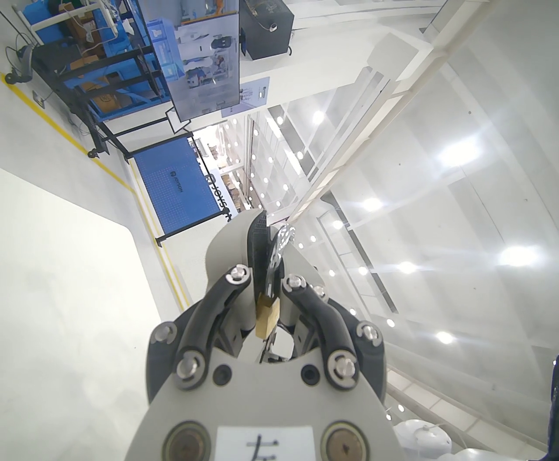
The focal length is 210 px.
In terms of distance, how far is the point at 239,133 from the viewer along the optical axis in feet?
26.641

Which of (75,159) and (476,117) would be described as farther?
(476,117)

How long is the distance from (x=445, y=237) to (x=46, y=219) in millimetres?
7883

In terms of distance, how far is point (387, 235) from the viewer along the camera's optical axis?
23.860ft

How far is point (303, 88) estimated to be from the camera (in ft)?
12.253

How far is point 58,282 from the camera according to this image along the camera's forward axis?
31.6 cm

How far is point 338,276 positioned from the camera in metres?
9.122

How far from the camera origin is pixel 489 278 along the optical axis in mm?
5251

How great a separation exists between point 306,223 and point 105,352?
9.584 meters

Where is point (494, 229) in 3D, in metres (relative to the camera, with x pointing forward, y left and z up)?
(5.055, -5.811, 0.020)

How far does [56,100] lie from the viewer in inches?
68.77

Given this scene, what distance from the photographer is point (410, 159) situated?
622.3cm

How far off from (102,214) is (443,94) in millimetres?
7627

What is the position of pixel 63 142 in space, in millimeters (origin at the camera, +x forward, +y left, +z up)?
(1666, 1789, 750)

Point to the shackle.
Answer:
(282, 245)

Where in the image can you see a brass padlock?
(266, 321)

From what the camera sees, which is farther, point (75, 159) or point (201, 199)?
point (201, 199)

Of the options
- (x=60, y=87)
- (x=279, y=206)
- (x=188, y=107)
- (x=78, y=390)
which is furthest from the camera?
(x=279, y=206)

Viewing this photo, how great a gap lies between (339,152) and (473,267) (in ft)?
16.841
